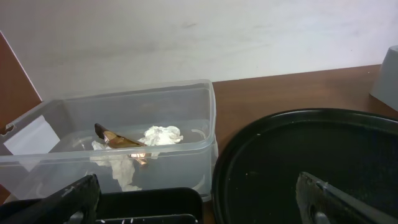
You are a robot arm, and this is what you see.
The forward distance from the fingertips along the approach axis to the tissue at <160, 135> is 23.6 centimetres.
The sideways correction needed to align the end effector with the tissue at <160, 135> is 7.0 centimetres to the left.
